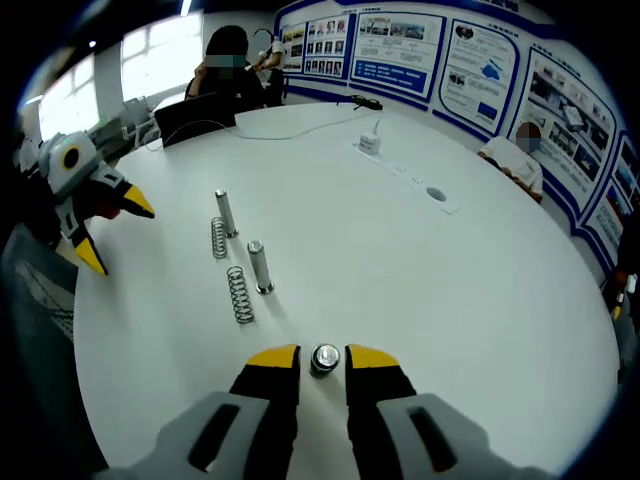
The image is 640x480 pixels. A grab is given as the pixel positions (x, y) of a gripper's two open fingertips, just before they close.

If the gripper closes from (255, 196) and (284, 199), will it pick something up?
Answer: No

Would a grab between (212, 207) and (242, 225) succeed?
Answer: Yes

